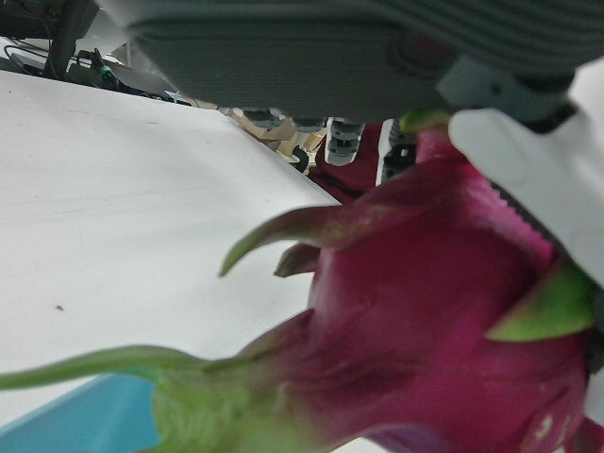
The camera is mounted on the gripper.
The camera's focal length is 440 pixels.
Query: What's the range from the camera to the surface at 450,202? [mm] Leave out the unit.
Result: 107
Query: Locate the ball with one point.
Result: not visible
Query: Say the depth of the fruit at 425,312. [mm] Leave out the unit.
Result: 102
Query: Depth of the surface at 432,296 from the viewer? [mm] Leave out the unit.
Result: 102
